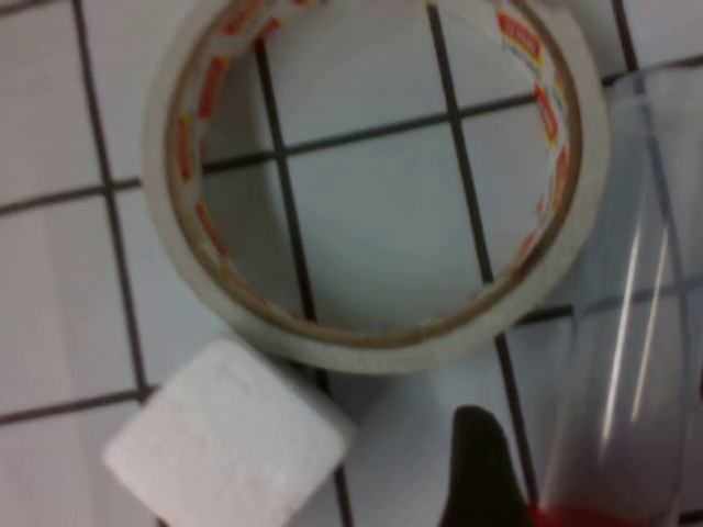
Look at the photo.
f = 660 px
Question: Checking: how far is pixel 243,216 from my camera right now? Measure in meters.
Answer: Depth: 0.184 m.

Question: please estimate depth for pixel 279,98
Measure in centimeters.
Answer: Roughly 18.3 cm.

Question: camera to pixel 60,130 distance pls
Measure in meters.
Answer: Close to 0.184 m.

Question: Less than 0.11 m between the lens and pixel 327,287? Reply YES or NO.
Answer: NO

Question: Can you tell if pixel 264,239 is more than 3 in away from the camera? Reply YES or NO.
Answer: YES

